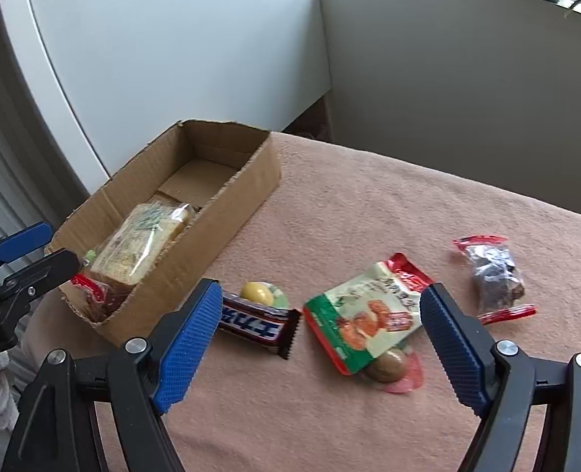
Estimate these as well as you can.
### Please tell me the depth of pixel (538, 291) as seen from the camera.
The range from the camera to pixel (538, 291) is 19.1cm.

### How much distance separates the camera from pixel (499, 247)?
Along the camera's viewing axis, pixel (499, 247) is 20.3cm out.

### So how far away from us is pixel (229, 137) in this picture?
Seen from the camera, pixel (229, 137) lies at a depth of 34.5cm.

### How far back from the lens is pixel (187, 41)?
Pixel (187, 41) sits 37.6cm from the camera.

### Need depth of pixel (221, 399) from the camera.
The picture puts pixel (221, 399) at a depth of 19.8cm.

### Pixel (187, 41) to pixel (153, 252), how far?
A straight line from pixel (187, 41) to pixel (153, 252) would be 33.5cm long.

